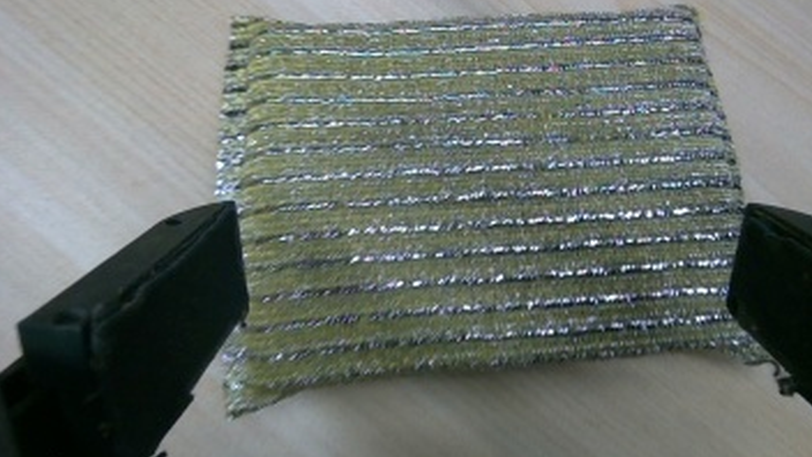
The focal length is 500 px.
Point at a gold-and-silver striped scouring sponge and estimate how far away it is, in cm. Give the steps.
Location: (478, 169)
Endpoints: (467, 18), (489, 366)
Apparent size = √((489 - 467)² + (366 - 18)²) = 349 px
Actual size ≈ 9.4 cm
Depth = focal length · actual size / apparent size = 500 · 9.4 / 349 = 13.5 cm
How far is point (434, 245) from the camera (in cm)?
12.8
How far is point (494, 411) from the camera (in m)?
0.123
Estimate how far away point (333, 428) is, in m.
0.120
